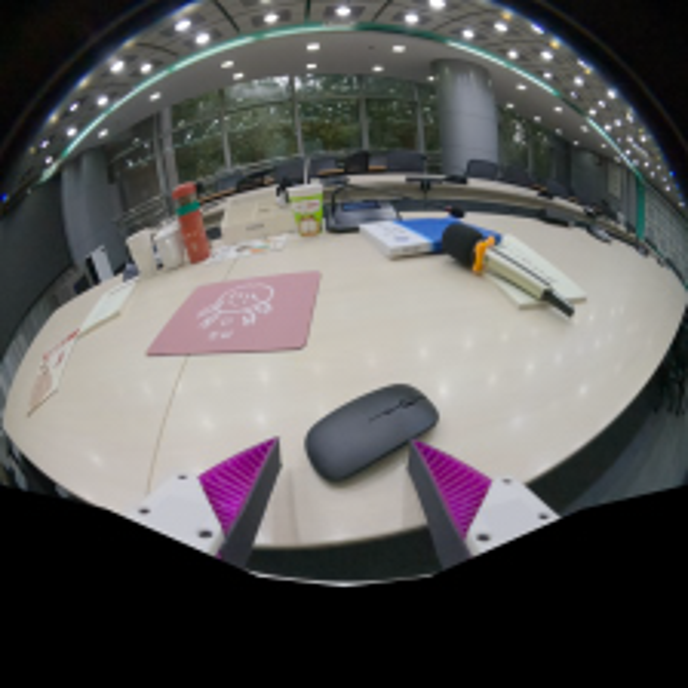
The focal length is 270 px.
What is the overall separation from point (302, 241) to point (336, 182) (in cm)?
122.4

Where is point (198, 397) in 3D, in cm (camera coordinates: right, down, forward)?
(-16.0, 6.0, 25.8)

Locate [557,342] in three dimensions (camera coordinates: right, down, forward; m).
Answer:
(0.284, -0.001, 0.273)

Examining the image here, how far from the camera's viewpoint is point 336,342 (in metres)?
0.312

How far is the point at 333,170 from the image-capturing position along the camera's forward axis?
3.038 metres

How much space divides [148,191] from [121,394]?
18.229 feet

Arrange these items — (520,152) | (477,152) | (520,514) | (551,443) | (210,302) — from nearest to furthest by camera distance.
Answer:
(520,514), (551,443), (210,302), (477,152), (520,152)

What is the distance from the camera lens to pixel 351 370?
0.905 ft

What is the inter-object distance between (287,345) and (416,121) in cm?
601.0

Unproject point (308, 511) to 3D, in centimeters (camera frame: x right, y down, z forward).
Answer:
(-2.6, 12.2, 16.6)

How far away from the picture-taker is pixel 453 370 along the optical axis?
0.860ft

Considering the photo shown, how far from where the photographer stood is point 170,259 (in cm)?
59.6

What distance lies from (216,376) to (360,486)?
0.202 m

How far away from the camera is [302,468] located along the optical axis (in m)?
0.194

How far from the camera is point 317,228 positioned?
2.021 ft

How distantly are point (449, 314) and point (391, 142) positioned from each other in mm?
5613

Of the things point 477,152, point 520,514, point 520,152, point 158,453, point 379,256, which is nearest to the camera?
point 520,514

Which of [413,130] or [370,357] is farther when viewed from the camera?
[413,130]

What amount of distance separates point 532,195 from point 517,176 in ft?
7.607

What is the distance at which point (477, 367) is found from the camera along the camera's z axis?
10.28 inches

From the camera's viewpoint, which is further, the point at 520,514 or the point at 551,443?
the point at 551,443

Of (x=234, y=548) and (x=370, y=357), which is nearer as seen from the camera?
(x=234, y=548)

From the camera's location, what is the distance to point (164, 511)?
2.58 inches
